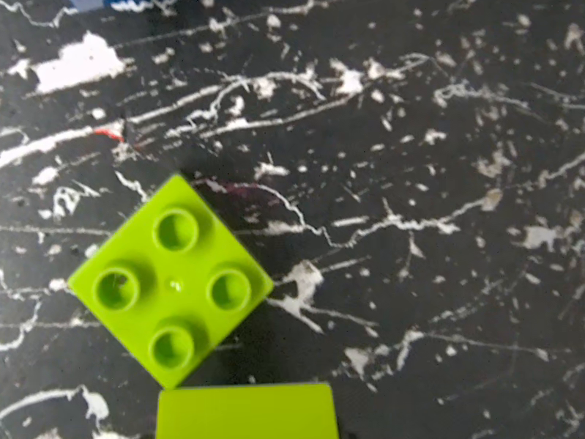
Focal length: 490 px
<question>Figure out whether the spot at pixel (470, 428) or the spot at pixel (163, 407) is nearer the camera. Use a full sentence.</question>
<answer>Depth-wise, of the spot at pixel (163, 407) and the spot at pixel (470, 428), the nearer is the spot at pixel (163, 407).</answer>
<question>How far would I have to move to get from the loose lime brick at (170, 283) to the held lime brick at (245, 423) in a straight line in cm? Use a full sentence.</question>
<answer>The vector from the loose lime brick at (170, 283) to the held lime brick at (245, 423) has a length of 3 centimeters.</answer>
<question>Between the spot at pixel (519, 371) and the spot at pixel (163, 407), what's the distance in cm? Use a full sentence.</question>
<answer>distance from the spot at pixel (519, 371) to the spot at pixel (163, 407) is roughly 11 centimeters</answer>
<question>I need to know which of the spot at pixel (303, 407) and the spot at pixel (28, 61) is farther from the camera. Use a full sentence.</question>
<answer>As for the spot at pixel (303, 407) and the spot at pixel (28, 61), the farther away is the spot at pixel (28, 61).</answer>
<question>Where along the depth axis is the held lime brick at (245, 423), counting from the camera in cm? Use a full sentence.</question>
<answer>The depth at the held lime brick at (245, 423) is 8 centimeters.</answer>
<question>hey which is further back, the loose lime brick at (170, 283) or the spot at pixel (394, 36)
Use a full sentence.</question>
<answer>Comparing the loose lime brick at (170, 283) with the spot at pixel (394, 36), the object at greater depth is the spot at pixel (394, 36).</answer>
